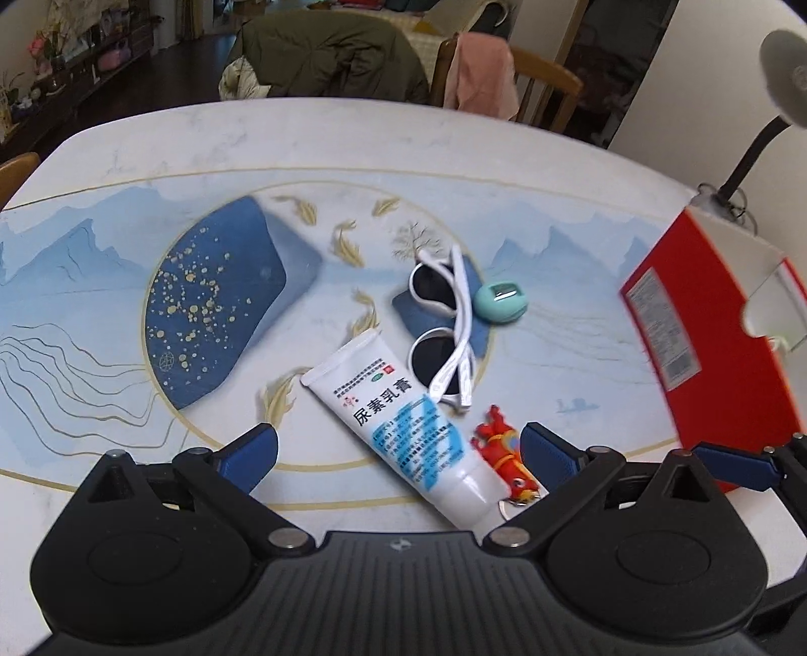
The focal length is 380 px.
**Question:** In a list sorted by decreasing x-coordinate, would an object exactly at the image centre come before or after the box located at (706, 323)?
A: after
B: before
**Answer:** A

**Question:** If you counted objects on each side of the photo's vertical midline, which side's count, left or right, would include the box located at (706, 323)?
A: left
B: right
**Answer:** B

